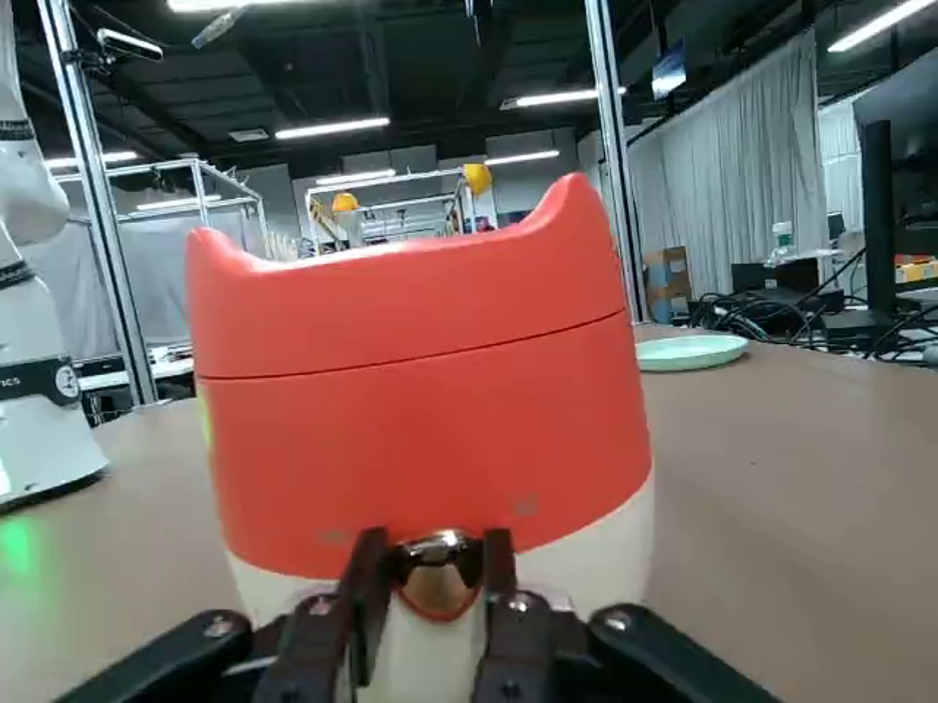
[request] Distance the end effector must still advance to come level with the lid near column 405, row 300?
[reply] 0.5 cm
